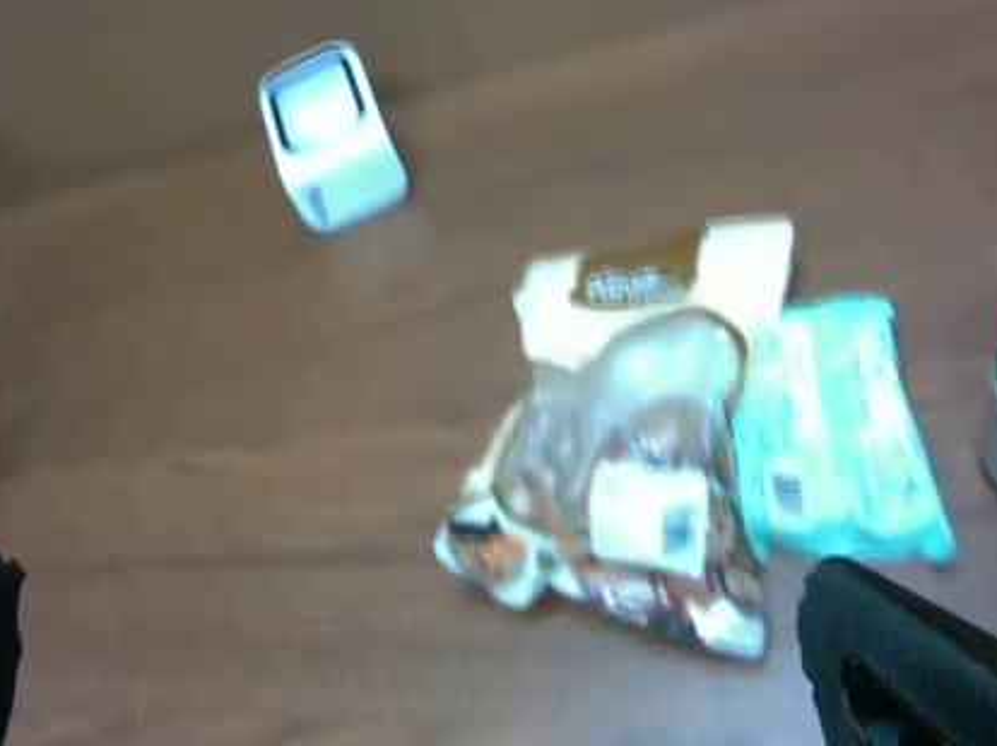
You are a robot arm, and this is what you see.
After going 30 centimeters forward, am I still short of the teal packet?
No
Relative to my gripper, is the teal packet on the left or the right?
Confirmed: right.
